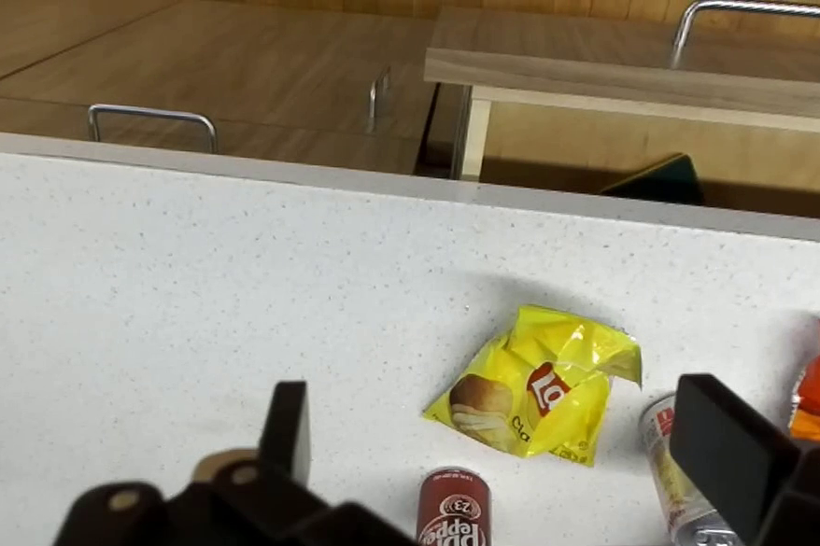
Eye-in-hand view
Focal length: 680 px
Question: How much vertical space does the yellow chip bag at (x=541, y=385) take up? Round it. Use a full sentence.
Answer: The yellow chip bag at (x=541, y=385) rises 0.05m from the work surface.

